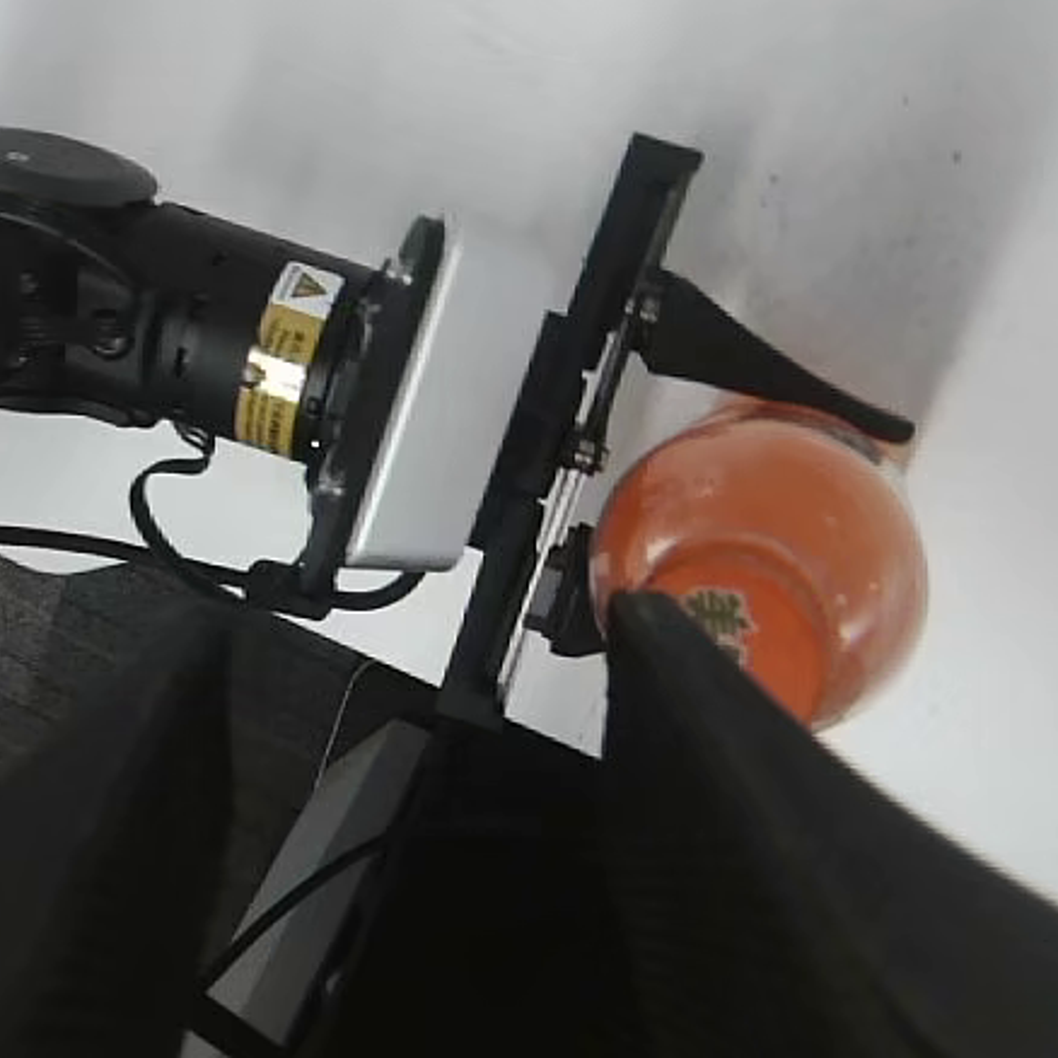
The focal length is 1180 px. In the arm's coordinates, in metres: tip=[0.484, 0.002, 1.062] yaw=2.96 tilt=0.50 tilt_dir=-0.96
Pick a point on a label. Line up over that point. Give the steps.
Label: at (305, 295)
Where the gripper would land: (612, 525)
Error right in the image ≈ -0.093 m
Error up in the image ≈ 0.046 m
Image right, in the arm's axes = (cos(yaw), sin(yaw)) = (cos(2.96), sin(2.96)) = (-0.984, 0.181)
Image up, in the arm's axes = (-sin(yaw), cos(yaw)) = (-0.181, -0.984)
Move = error right * image right + error up * image up = -0.093 * (-0.984, 0.181) + 0.046 * (-0.181, -0.984) = (0.083, -0.062) m
Target = tip + move = (0.484, 0.002) + (0.083, -0.062) = (0.567, -0.060) m
Distance to move = sqrt(0.083^2 + (-0.062)^2) = 0.104 m
Lined up before moving (within 0.02 m)? 0.104 >= 0.02, so no
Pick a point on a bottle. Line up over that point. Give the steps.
Bottle: at (750, 564)
Where the gripper would land: (612, 525)
Error right in the image ≈ 0.027 m
Error up in the image ≈ 0.001 m
Image right, in the arm's axes = (cos(yaw), sin(yaw)) = (cos(2.96), sin(2.96)) = (-0.984, 0.181)
Image up, in the arm's axes = (-sin(yaw), cos(yaw)) = (-0.181, -0.984)
Move = error right * image right + error up * image up = 0.027 * (-0.984, 0.181) + 0.001 * (-0.181, -0.984) = (-0.027, 0.004) m
Target = tip + move = (0.484, 0.002) + (-0.027, 0.004) = (0.457, 0.006) m
Distance to move = sqrt((-0.027)^2 + 0.004^2) = 0.027 m
Lined up before moving (within 0.02 m)? 0.027 >= 0.02, so no
